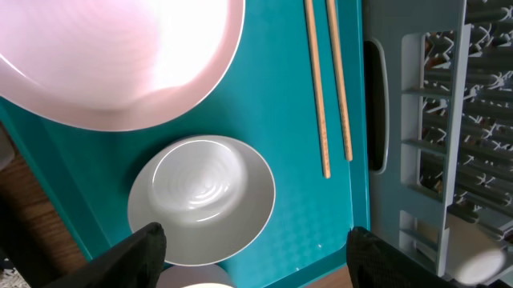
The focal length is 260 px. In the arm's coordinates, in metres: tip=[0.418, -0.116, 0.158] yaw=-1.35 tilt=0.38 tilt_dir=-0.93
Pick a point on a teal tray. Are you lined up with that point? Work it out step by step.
Teal tray: at (257, 110)
Where the gripper would land: (199, 136)
Offset right in the image ≈ 0.060 m
Offset up in the image ≈ 0.017 m
Image right, in the arm's axes = (cos(yaw), sin(yaw)) = (cos(-1.35), sin(-1.35)) = (0.219, -0.976)
Image up, in the arm's axes = (-sin(yaw), cos(yaw)) = (0.976, 0.219)
Move = offset right × image right + offset up × image up = 0.060 × (0.219, -0.976) + 0.017 × (0.976, 0.219) = (0.030, -0.055) m
Goal = tip + move = (0.418, -0.116) + (0.030, -0.055) = (0.448, -0.171) m
Length of the move = √(0.030² + (-0.055)²) = 0.063 m
Lined up (within 0.02 m)? 0.063 ≥ 0.02, so no
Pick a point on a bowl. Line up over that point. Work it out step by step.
Bowl: at (203, 190)
Where the gripper would land: (199, 136)
Offset right in the image ≈ 0.004 m
Offset up in the image ≈ -0.060 m
Image right, in the arm's axes = (cos(yaw), sin(yaw)) = (cos(-1.35), sin(-1.35)) = (0.219, -0.976)
Image up, in the arm's axes = (-sin(yaw), cos(yaw)) = (0.976, 0.219)
Move = offset right × image right + offset up × image up = 0.004 × (0.219, -0.976) + (-0.060) × (0.976, 0.219) = (-0.058, -0.017) m
Goal = tip + move = (0.418, -0.116) + (-0.058, -0.017) = (0.360, -0.133) m
Length of the move = √((-0.058)² + (-0.017)²) = 0.060 m
Already lined up (within 0.02 m)? 0.060 ≥ 0.02, so no
